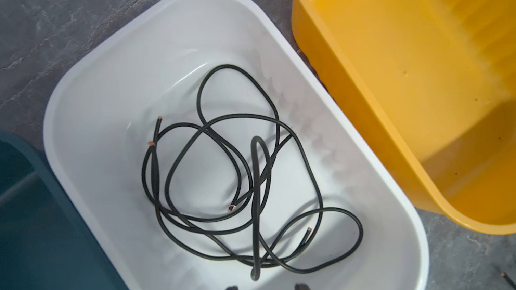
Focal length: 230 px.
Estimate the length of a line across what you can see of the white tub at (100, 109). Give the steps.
True size: about 16.4 cm
Edges: (125, 283), (346, 119)
Size in pixels = sqrt((346 - 125)^2 + (283 - 119)^2) = 275 px
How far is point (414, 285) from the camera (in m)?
0.139
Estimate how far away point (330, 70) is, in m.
0.170
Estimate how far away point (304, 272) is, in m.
0.189
